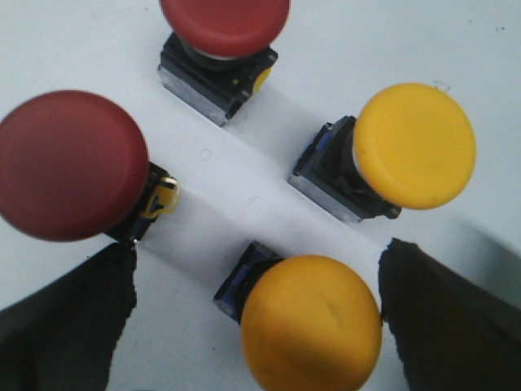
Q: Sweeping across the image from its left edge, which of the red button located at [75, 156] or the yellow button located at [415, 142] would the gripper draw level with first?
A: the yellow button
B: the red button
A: B
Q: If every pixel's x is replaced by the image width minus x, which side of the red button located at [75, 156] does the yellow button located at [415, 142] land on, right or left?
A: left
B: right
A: A
